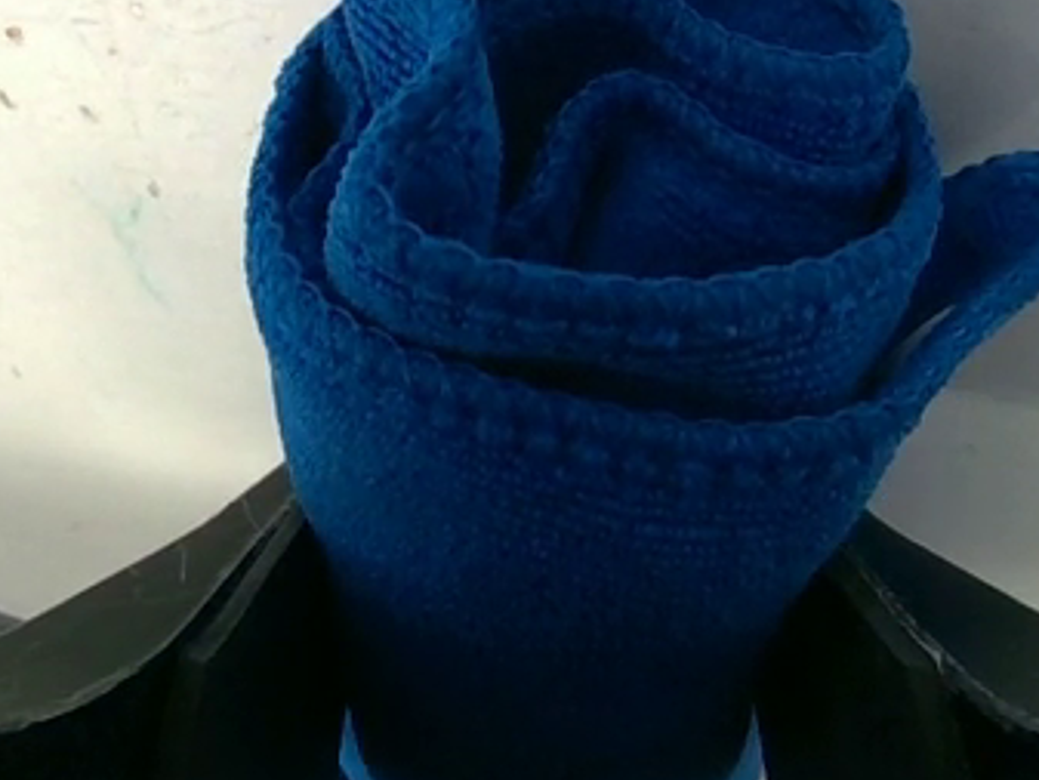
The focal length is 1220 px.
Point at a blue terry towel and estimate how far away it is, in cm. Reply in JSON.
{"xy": [664, 343], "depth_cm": 8.4}
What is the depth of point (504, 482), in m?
0.089
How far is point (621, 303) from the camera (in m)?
0.083
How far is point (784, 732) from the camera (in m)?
0.118
